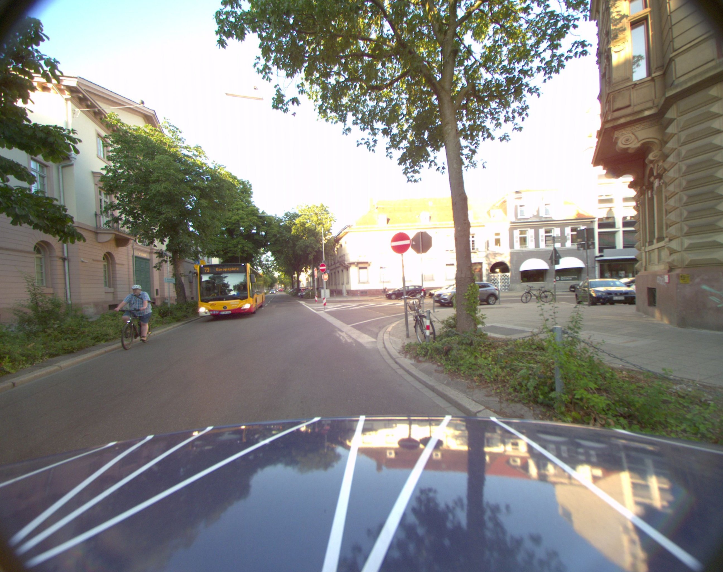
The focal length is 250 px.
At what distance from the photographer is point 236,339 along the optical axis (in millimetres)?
8449

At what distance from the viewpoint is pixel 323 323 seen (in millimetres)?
11149

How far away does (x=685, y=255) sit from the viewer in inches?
212

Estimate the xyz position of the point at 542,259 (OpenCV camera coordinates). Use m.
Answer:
(21.55, -3.53, 30.44)

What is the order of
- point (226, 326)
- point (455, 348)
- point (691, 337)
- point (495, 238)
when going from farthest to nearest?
1. point (495, 238)
2. point (226, 326)
3. point (691, 337)
4. point (455, 348)

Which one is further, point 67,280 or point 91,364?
point 67,280

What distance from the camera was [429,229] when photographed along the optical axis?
103 feet

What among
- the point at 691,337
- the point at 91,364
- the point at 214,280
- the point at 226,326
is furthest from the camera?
the point at 214,280

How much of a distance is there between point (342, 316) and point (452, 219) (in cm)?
914

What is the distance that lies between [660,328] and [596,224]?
32.4m

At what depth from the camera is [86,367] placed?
6.13 m

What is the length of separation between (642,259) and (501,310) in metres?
4.96

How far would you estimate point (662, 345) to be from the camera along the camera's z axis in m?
4.93

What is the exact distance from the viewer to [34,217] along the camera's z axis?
555 centimetres

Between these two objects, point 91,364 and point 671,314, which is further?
point 91,364

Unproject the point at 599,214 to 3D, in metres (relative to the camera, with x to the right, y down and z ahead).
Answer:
(28.22, -8.84, 30.32)

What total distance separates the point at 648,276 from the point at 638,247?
145 centimetres

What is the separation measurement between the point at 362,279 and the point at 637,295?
2576 centimetres

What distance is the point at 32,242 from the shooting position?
12.5 m

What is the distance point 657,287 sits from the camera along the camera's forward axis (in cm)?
662

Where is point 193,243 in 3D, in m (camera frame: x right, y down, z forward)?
(-10.71, -2.86, 16.05)

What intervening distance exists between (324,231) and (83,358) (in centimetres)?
2785

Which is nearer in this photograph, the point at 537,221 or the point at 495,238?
the point at 537,221
